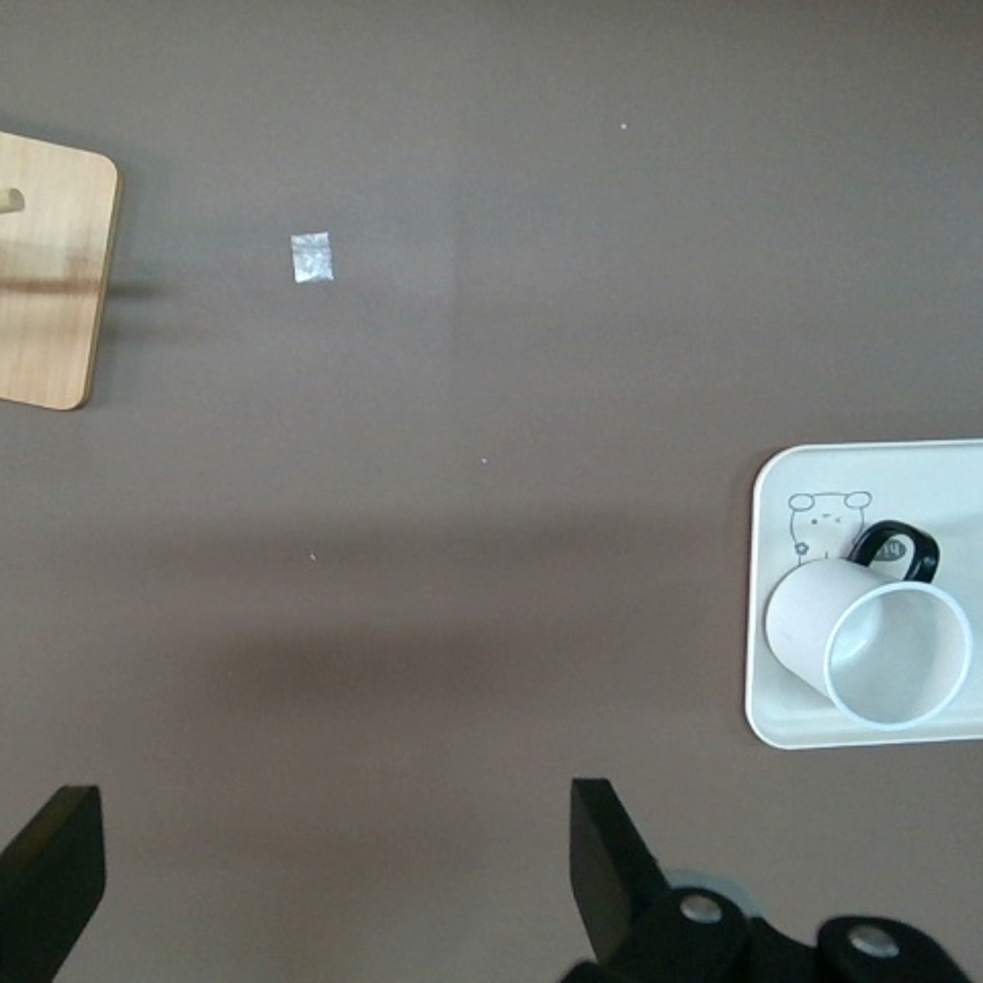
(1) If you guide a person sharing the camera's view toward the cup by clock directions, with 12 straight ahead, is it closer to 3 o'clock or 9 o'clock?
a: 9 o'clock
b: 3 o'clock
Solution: b: 3 o'clock
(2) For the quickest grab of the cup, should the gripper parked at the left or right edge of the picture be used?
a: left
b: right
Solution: b: right
